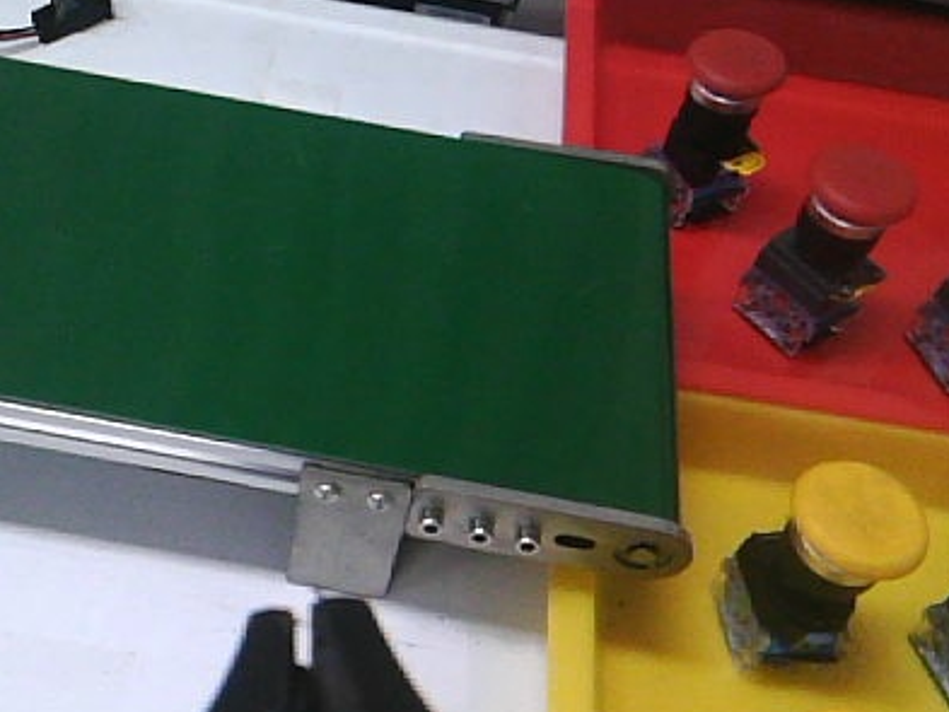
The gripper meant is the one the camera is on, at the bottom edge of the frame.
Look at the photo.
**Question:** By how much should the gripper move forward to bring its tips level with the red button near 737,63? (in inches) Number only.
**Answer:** 14.8

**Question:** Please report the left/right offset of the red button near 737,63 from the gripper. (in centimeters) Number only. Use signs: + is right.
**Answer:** 16.3

